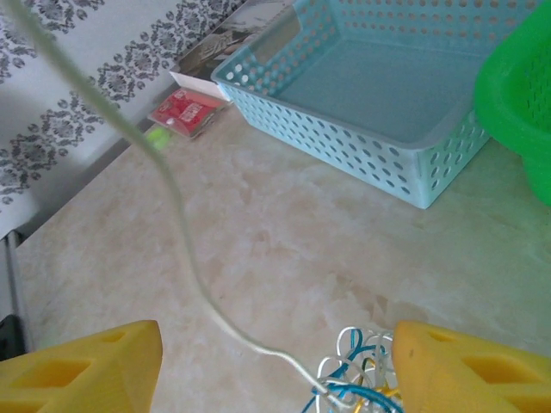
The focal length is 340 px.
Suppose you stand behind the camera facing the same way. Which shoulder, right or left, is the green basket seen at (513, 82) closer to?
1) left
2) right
2
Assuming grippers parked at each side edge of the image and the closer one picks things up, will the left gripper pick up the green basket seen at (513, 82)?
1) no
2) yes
1
